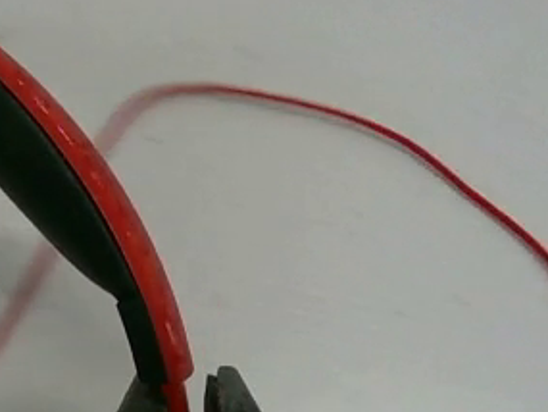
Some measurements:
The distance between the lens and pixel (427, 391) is 28 centimetres.
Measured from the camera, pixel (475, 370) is 28 centimetres away.
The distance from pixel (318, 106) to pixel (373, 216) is 5 centimetres.
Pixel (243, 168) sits 31 centimetres from the camera.
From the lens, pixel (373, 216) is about 30 centimetres away.
